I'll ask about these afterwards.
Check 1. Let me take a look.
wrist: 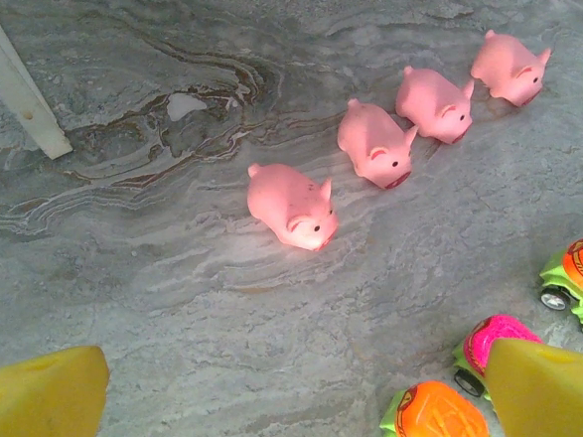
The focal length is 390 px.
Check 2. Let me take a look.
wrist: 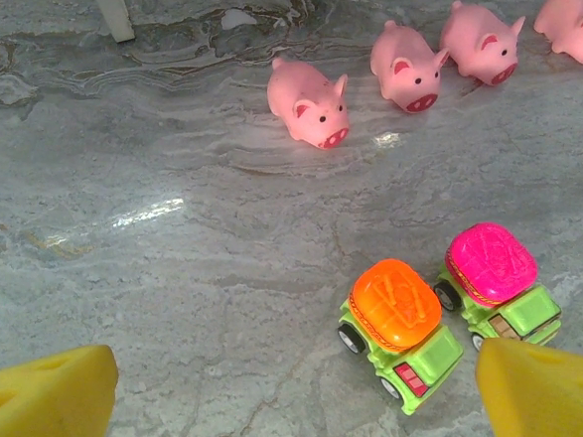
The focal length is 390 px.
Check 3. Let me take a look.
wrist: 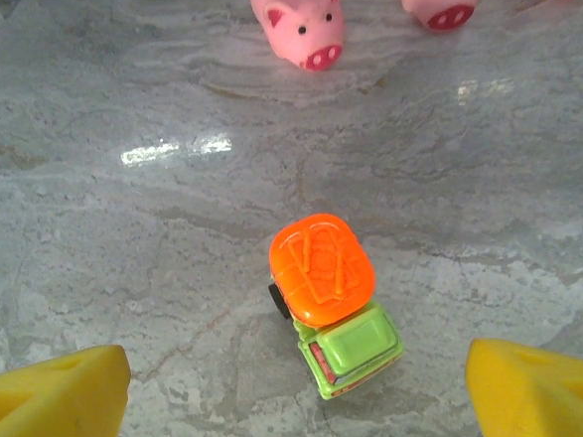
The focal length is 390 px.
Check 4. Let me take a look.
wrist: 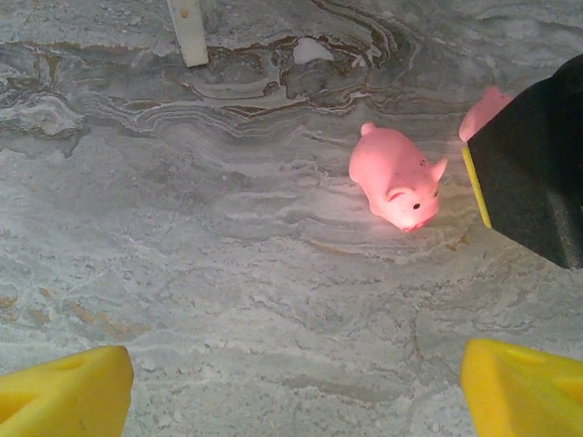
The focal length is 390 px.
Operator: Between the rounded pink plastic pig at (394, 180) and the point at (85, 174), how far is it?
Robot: 14 centimeters.
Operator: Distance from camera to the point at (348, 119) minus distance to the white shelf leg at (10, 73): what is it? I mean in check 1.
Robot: 6 centimeters.
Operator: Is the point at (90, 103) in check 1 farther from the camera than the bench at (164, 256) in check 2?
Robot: Yes.
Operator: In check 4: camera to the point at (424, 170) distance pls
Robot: 16 centimeters.
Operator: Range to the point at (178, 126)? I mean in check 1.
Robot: 21 centimeters.
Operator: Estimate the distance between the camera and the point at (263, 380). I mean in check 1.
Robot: 17 centimeters.
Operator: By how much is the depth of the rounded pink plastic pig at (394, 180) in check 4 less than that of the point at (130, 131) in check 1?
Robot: 5 centimeters.
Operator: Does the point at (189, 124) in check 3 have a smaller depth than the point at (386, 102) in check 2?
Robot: Yes.
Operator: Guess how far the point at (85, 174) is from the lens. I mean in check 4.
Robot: 18 centimeters.
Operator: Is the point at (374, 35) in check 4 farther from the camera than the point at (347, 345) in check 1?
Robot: Yes.
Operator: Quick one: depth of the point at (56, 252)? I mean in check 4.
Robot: 16 centimeters.
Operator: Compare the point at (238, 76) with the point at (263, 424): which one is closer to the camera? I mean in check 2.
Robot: The point at (263, 424).
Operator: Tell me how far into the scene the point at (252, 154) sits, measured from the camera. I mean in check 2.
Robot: 20 centimeters.
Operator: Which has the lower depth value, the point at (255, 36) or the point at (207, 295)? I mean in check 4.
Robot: The point at (207, 295).
